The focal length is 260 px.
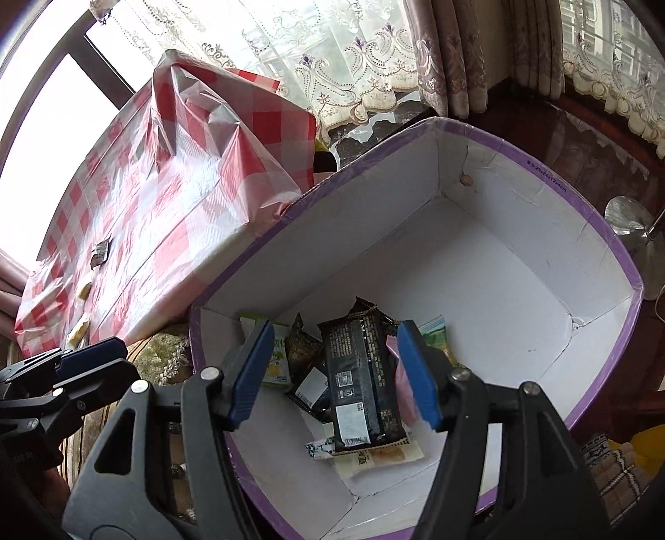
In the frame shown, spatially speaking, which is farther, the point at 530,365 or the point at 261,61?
the point at 261,61

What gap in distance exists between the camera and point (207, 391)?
65 mm

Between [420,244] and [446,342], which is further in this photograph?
[420,244]

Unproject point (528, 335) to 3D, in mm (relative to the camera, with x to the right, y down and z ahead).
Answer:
(188, 76, 191)

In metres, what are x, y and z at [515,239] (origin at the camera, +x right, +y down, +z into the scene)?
(0.187, -0.020, 0.220)

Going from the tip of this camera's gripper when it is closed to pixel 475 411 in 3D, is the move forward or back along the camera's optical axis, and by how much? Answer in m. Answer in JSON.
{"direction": "back", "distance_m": 0.074}

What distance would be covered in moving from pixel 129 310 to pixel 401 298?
303 mm

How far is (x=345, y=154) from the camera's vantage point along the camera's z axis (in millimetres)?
974

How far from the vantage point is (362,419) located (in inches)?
7.31

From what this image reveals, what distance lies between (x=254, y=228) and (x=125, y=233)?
0.993 feet

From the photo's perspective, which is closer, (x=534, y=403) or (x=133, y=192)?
(x=534, y=403)

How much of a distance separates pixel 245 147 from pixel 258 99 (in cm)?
19.6

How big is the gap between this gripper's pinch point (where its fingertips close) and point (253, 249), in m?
0.120

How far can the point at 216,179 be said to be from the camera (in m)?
0.231

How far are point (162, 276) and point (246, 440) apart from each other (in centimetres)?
16.6

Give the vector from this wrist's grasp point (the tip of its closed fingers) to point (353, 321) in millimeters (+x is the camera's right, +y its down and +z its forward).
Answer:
(15, 23, 107)

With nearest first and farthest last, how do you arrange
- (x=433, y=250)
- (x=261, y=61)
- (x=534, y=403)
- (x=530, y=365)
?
(x=534, y=403), (x=530, y=365), (x=433, y=250), (x=261, y=61)

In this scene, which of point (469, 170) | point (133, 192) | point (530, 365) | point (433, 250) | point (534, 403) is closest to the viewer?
point (534, 403)

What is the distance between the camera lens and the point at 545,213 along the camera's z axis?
0.165 meters

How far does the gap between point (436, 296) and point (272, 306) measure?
0.590 feet

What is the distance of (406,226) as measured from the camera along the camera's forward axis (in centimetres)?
29.6

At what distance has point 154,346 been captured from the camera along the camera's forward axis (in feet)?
0.560

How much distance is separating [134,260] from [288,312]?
213 millimetres

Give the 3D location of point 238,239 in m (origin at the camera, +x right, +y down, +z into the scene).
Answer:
(-0.076, -0.015, 0.187)

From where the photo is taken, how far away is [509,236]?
0.749 feet

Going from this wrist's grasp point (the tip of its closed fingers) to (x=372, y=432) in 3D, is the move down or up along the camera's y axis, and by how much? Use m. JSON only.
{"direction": "down", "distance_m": 0.109}

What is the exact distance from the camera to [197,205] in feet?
0.757
